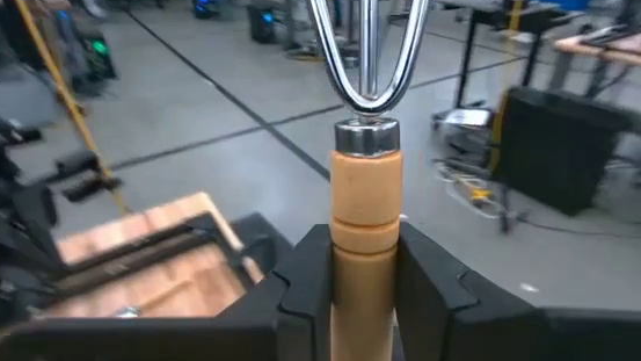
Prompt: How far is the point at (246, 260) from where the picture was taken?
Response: 0.702 meters.

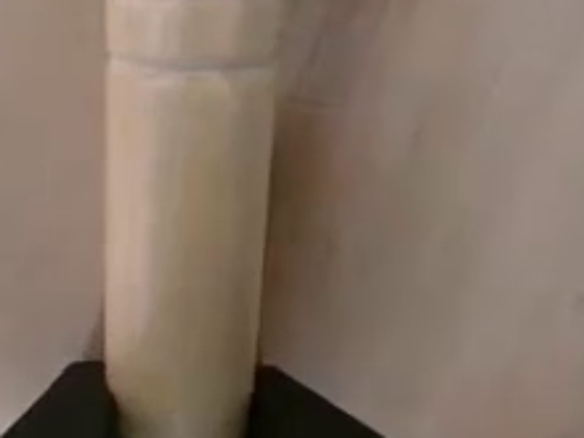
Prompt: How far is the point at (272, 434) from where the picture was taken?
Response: 0.088 meters.

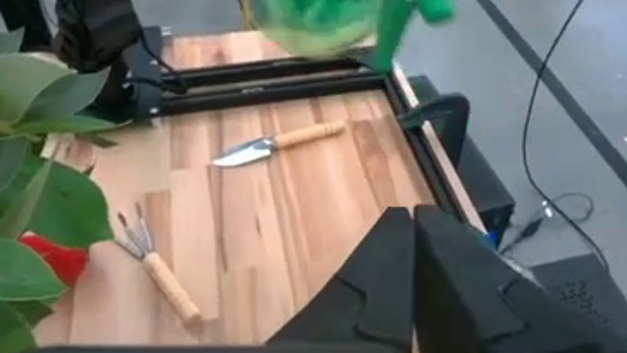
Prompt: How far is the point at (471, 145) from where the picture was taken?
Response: 1.141 meters.

